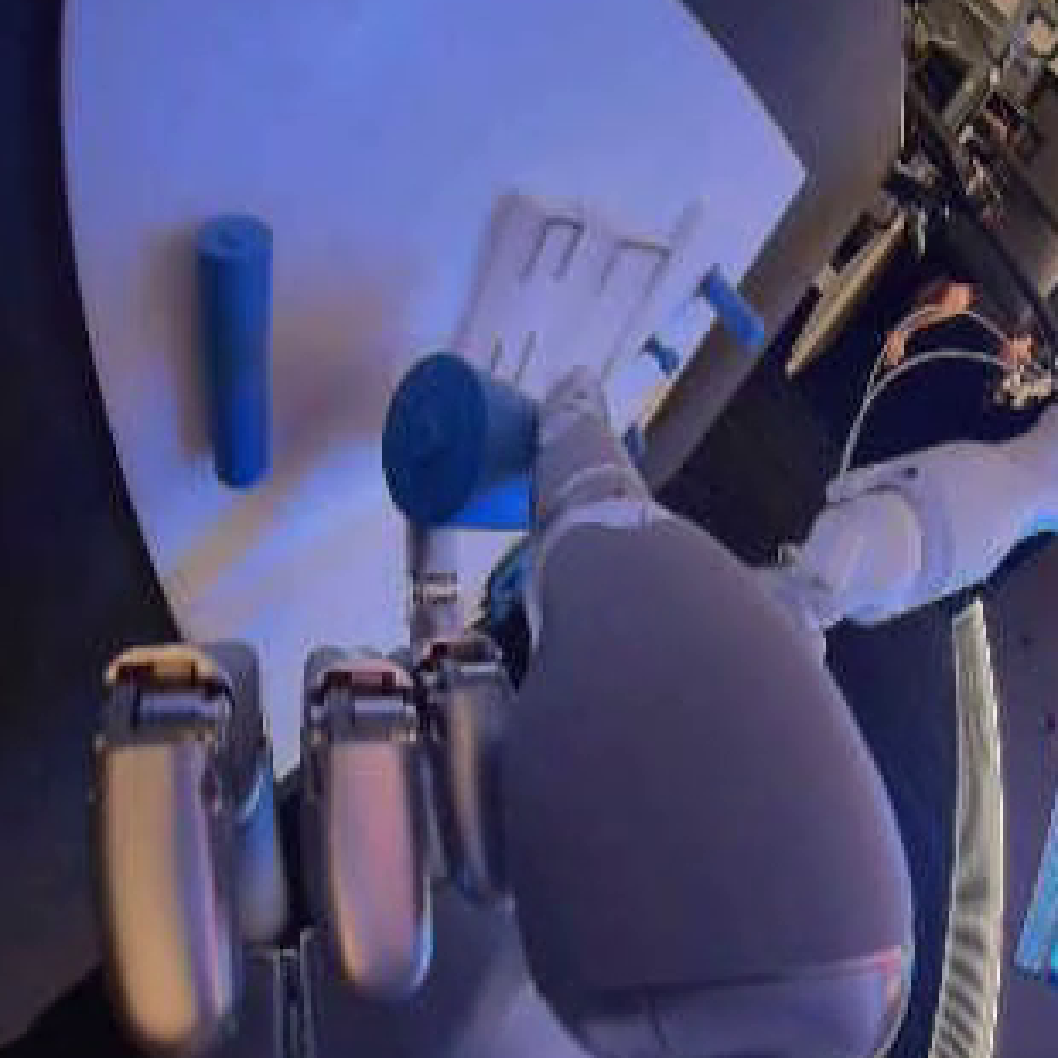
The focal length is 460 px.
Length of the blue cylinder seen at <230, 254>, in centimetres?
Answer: 4.8 cm
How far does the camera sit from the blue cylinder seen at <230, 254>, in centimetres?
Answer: 6.0 cm
